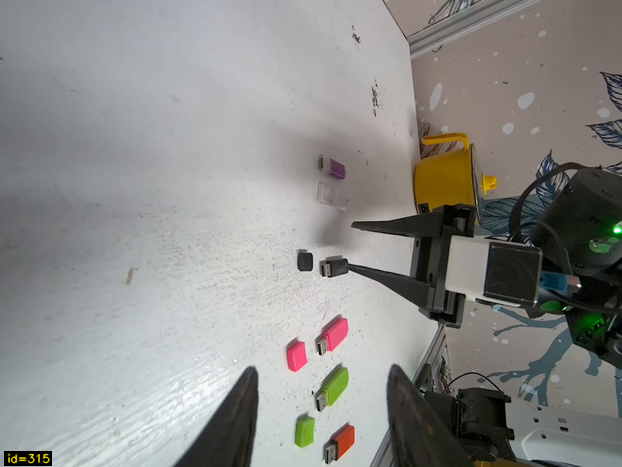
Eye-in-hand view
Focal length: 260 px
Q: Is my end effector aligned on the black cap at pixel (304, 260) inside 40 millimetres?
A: No
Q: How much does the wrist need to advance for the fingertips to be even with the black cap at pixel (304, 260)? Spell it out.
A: One hundred fifty-one millimetres
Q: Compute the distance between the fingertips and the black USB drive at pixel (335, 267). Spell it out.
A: Two hundred millimetres
